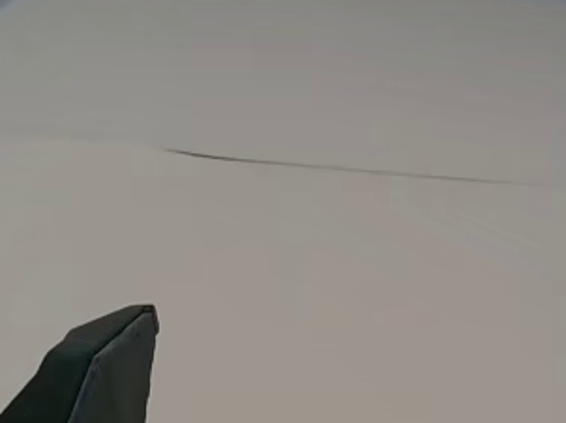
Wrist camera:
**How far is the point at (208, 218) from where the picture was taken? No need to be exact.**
approx. 14 inches

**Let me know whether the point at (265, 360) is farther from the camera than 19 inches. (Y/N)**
N

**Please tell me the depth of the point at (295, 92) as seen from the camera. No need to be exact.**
approx. 21 inches

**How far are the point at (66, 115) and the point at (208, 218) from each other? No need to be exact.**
approx. 6 inches

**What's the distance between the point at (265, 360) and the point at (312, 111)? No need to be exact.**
approx. 11 inches

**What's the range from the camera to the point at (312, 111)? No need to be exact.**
approx. 20 inches

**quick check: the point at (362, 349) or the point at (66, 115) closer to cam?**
the point at (362, 349)

